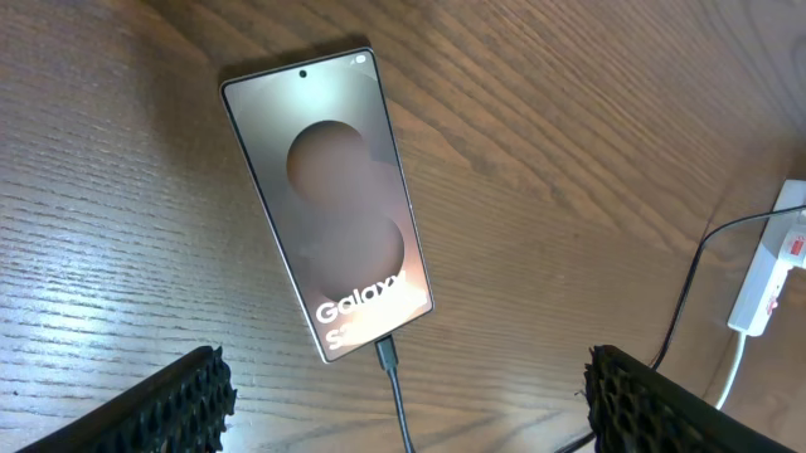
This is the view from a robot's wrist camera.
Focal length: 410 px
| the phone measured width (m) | 0.076 |
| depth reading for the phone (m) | 0.196 |
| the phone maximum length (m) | 0.159 |
